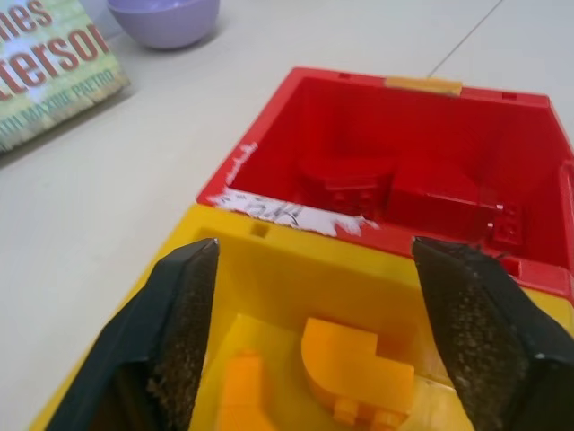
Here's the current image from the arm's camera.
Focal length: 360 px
How far is pixel (x=80, y=55) from me, looking through this camera?

About 321 millimetres

From this vantage point, how far off is pixel (x=387, y=379)?

About 129 millimetres

How far from pixel (x=473, y=241) is pixel (x=80, y=55)?

About 359 millimetres

For pixel (x=172, y=16) and pixel (x=473, y=241), how much farther from the camera is the first?

About 182 millimetres

What is the depth value of pixel (x=399, y=159)?

About 206 millimetres

Where along the depth axis is pixel (x=499, y=189), counting from the camera?

About 199 millimetres

At what distance from the camera does pixel (x=375, y=206) appear?

About 209 millimetres

